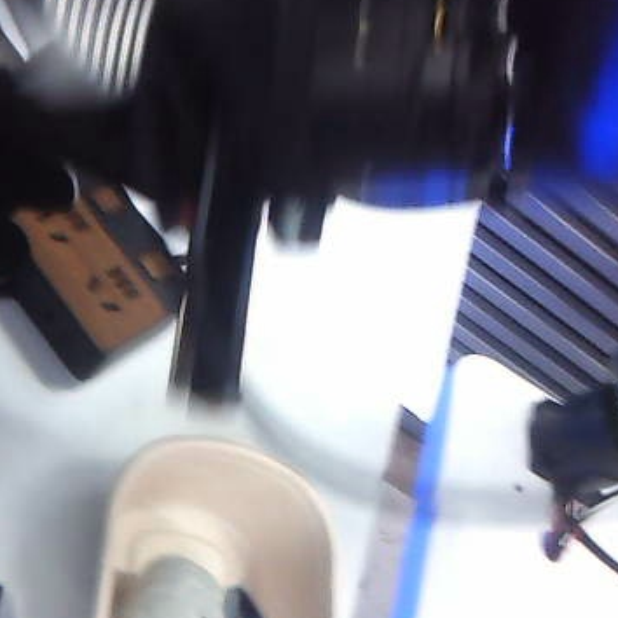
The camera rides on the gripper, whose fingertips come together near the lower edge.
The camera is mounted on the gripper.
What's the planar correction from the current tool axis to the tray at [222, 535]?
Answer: right: 0.8 inches, then down: 8.6 inches
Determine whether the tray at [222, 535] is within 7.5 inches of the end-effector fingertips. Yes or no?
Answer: no
